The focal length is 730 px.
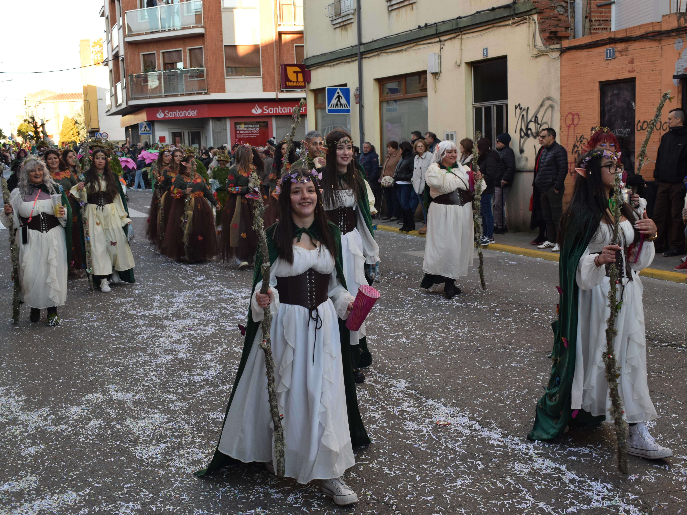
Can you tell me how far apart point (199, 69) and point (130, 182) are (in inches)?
316

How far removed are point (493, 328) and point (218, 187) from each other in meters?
7.76

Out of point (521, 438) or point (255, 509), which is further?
point (521, 438)

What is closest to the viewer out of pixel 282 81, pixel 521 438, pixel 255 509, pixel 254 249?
pixel 255 509

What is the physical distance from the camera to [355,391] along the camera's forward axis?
14.4ft

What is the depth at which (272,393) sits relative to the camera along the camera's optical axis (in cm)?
368

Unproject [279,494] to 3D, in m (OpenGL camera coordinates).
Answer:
(-0.34, -1.27, -3.94)

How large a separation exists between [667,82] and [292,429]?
972cm

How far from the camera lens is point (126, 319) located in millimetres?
8281

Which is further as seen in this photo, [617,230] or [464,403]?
[464,403]

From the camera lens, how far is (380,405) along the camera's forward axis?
17.3 feet

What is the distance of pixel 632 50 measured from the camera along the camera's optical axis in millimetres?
11752

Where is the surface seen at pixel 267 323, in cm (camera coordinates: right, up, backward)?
(-38, -33, -370)

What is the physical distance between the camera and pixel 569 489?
388 cm

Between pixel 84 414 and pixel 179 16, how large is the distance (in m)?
37.9

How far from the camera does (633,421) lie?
4.06 m

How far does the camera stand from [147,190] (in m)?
32.2

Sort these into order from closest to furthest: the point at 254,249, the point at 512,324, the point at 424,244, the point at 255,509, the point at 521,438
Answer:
the point at 255,509 → the point at 521,438 → the point at 512,324 → the point at 254,249 → the point at 424,244

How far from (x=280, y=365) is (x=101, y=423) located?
1977mm

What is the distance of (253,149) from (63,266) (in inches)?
189

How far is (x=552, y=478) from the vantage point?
13.1 ft

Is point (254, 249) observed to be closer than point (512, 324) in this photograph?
No

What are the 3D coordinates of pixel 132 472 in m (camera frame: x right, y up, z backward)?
(-1.24, -1.26, -4.33)
